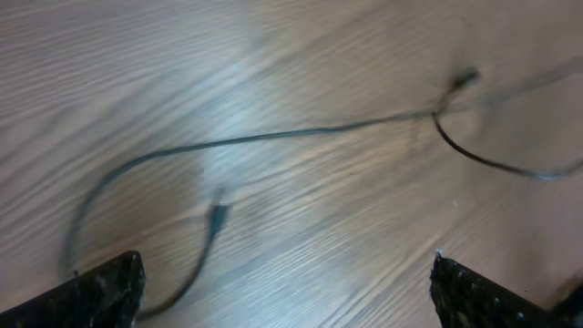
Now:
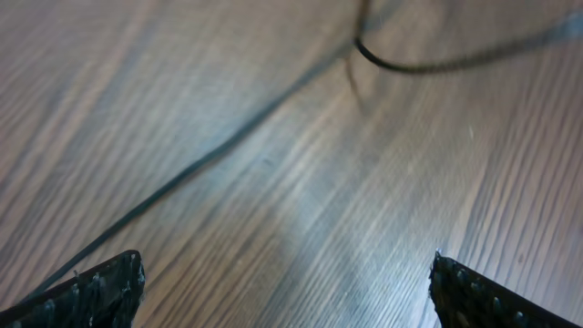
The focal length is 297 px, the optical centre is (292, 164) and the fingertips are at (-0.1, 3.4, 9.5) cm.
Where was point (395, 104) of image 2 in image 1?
[429, 162]
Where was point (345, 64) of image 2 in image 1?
[417, 124]
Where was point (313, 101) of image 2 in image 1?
[389, 134]
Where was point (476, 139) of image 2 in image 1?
[456, 209]
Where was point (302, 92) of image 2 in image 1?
[387, 124]
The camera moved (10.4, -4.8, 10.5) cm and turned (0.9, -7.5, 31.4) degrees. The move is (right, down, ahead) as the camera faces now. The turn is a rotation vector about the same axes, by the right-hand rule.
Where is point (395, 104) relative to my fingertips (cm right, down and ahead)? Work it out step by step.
In image 1: (429, 162)
Lens distortion: small
With the camera's turn undone = (429, 162) rotated by (-0.9, 7.5, -31.4) degrees = (455, 80)
Shift in x = 455 − 395 = 60 px
Pixels from centre = 455 − 292 = 163 px
Depth = (focal length × move right − pixels from centre × move ahead) / shift = (297 × 10.4 − 163 × 10.5) / 60 = (3088.8 − 1711.5) / 60 = 1377.3 / 60 = 23.0 cm
Right of the camera = (x − centre x) × depth / focal length = (395 − 292) × 23.0 / 297 = 8.0 cm
Down from the camera = (y − centre y) × depth / focal length = (104 − 164) × 23.0 / 297 = -4.6 cm
From the fingertips = (right, down, depth) − fingertips = (8.0, -4.6, 23.0) − (-0.1, 3.4, 9.5) = (8.1, -8.0, 13.5) cm
Between the fingers? no
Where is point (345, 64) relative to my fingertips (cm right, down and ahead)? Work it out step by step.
In image 1: (417, 124)
Lens distortion: small
With the camera's turn undone = (417, 124) rotated by (-0.9, 7.5, -31.4) degrees = (422, 53)
Shift in x = 422 − 345 = 77 px
Pixels from centre = 422 − 292 = 130 px
Depth = (focal length × move right − pixels from centre × move ahead) / shift = (297 × 10.4 − 130 × 10.5) / 77 = (3088.8 − 1365) / 77 = 1723.8 / 77 = 22.4 cm
Right of the camera = (x − centre x) × depth / focal length = (345 − 292) × 22.4 / 297 = 4.0 cm
Down from the camera = (y − centre y) × depth / focal length = (64 − 164) × 22.4 / 297 = -7.5 cm
From the fingertips = (right, down, depth) − fingertips = (4.0, -7.5, 22.4) − (-0.1, 3.4, 9.5) = (4.1, -10.9, 12.9) cm
Between the fingers? no
